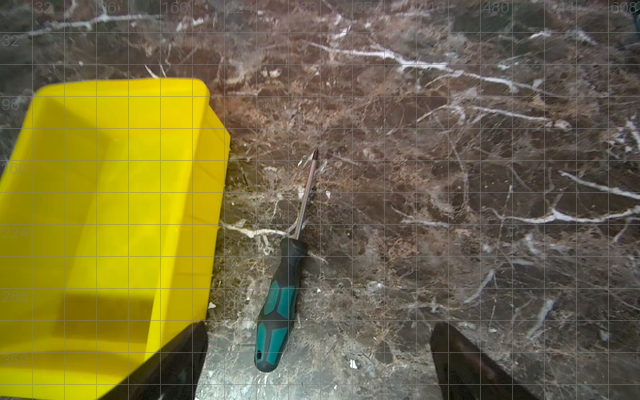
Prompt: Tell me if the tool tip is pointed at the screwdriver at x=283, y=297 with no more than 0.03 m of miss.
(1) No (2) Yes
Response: 1

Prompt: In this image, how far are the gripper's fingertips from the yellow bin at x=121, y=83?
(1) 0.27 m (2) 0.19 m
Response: 1

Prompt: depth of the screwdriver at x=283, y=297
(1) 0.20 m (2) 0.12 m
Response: 1

